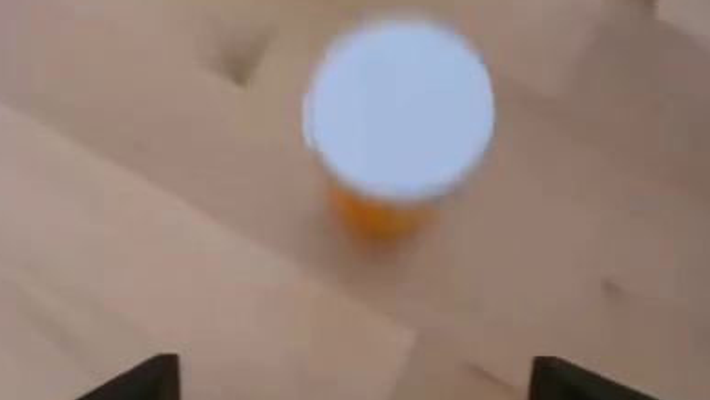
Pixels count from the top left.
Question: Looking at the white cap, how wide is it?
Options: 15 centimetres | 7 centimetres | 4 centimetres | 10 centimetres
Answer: 4 centimetres

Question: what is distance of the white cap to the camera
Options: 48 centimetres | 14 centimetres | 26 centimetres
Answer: 14 centimetres

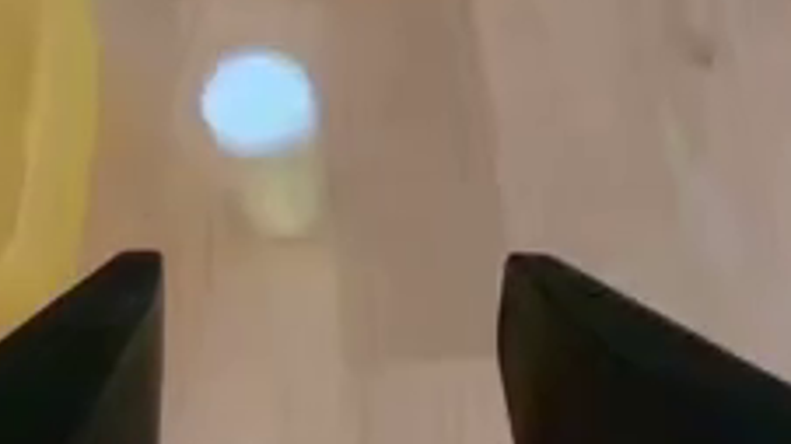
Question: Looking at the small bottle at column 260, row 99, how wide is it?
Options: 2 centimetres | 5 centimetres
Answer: 2 centimetres

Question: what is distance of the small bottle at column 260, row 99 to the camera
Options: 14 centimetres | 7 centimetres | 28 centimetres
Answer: 28 centimetres

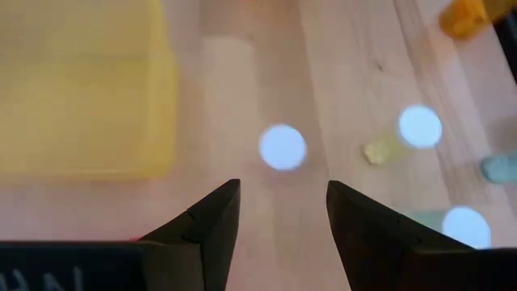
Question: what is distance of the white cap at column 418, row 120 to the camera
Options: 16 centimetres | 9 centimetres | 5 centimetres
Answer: 16 centimetres

